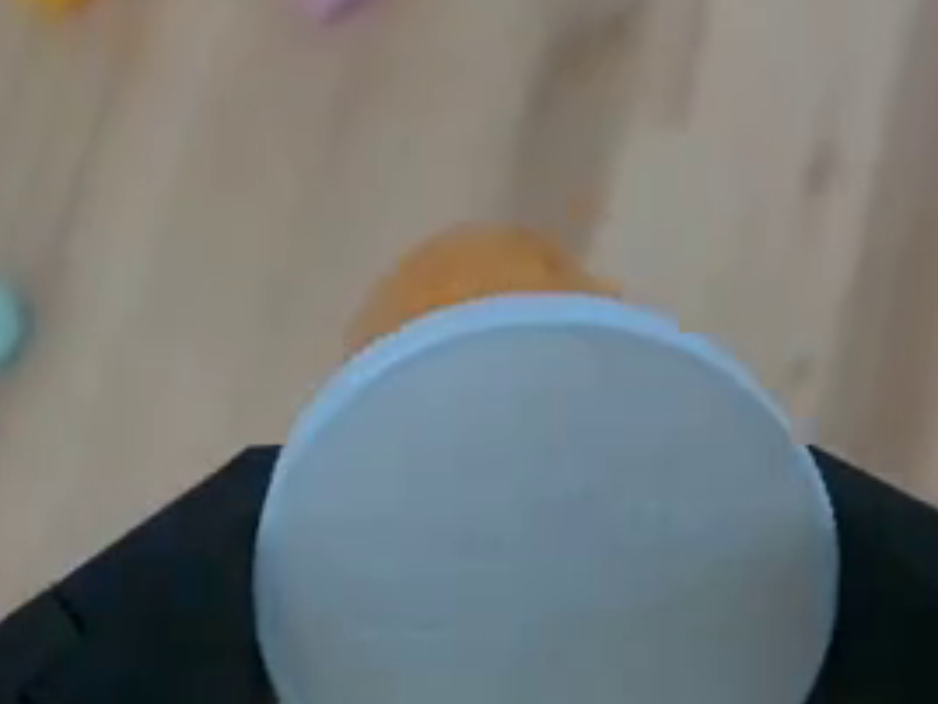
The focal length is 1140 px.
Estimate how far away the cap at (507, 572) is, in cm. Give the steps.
True size ≈ 4.4 cm
Opposite edges: (257, 572), (834, 572)
Apparent size = 834 - 257 = 577 px
Distance = focal length * true size / apparent size = 1140 * 4.4 / 577 = 8.7 cm
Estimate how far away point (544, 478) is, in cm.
8.3
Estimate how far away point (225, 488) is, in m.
0.096
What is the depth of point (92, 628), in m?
0.069
